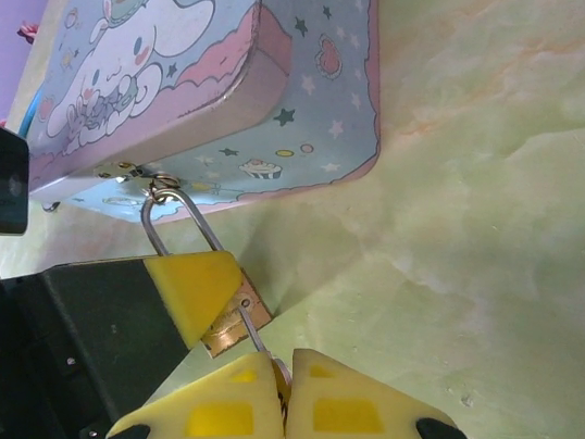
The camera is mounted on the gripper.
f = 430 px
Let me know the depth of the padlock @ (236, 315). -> Approximately 6.7 inches
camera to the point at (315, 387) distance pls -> Approximately 3.0 inches
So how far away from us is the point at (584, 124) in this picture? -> Approximately 4.9 inches
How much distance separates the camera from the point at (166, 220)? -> Approximately 9.7 inches
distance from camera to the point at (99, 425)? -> Approximately 5.7 inches
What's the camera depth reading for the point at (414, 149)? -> Approximately 6.2 inches
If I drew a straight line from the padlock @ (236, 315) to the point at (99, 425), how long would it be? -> Approximately 2.4 inches
